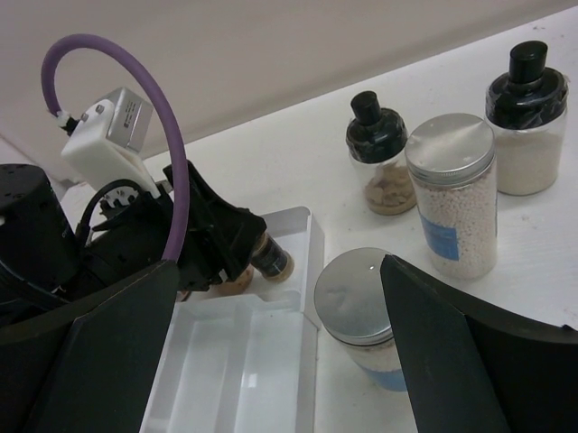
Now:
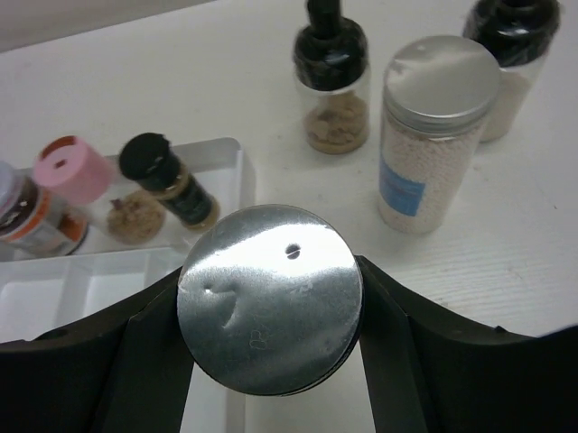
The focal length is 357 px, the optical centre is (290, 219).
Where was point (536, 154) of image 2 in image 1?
out of view
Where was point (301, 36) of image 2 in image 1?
[351, 125]
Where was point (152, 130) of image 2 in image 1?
[243, 206]
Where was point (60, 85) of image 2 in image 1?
hidden
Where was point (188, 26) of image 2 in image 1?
[272, 126]
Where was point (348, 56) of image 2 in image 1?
[387, 135]
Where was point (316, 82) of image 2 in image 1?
[365, 157]
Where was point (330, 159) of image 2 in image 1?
[388, 219]
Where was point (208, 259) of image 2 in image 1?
moved
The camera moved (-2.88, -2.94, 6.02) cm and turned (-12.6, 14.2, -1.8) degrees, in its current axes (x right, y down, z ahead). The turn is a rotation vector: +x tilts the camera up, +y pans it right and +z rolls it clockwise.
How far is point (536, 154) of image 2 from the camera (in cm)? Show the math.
Same point in image 1: out of view, so can't triangulate
Depth by eye ≈ 31.1 cm
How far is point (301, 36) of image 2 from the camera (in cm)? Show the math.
Same point in image 1: (351, 125)
Lens distortion: small
With the camera's turn undone = (351, 125) rotated by (12.6, -14.2, 1.8) degrees = (267, 37)
Shift in x = 267 − 301 = -34 px
Pixels from centre = 267 − 290 = -23 px
Depth = (focal length × move right − pixels from centre × move ahead) / shift = (357 × (-2.88) − (-23) × 6.02) / (-34) = (-1028.16 − (-138.46)) / (-34) = -889.7 / (-34) = 26.2 cm
